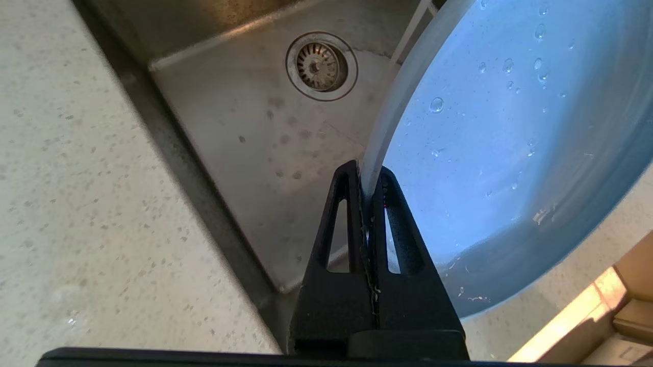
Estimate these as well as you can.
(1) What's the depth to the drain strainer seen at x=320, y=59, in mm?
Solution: Approximately 543 mm
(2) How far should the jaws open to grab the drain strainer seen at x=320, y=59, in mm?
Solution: Approximately 118 mm
